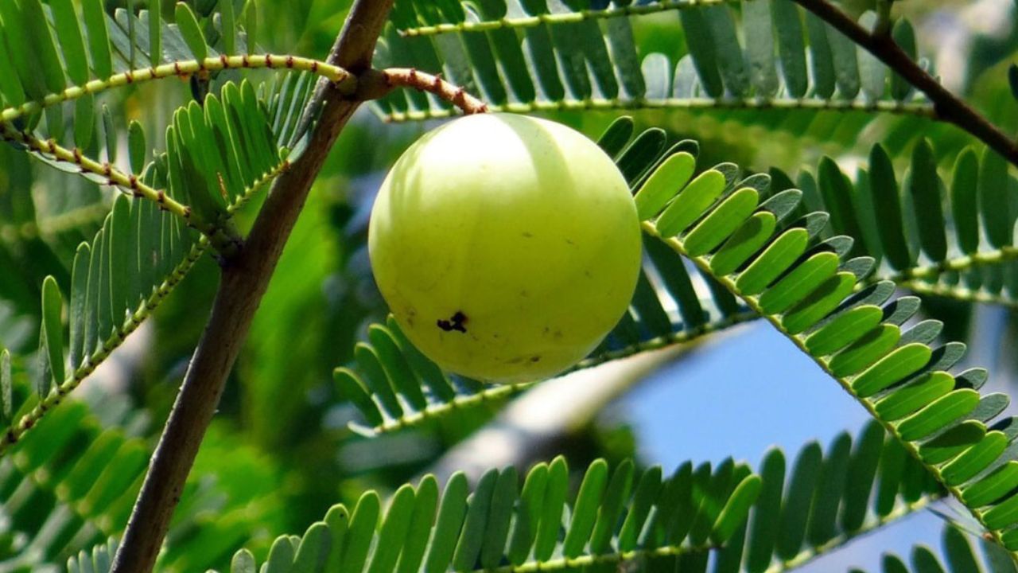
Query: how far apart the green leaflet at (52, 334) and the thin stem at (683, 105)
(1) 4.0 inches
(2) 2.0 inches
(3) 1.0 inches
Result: (1) 4.0 inches
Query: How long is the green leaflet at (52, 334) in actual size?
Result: 0.5 inches
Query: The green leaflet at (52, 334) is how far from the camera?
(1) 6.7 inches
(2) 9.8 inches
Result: (2) 9.8 inches
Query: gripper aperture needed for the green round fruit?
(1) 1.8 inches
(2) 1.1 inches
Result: (2) 1.1 inches
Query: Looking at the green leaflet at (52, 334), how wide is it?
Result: 0.1 inches
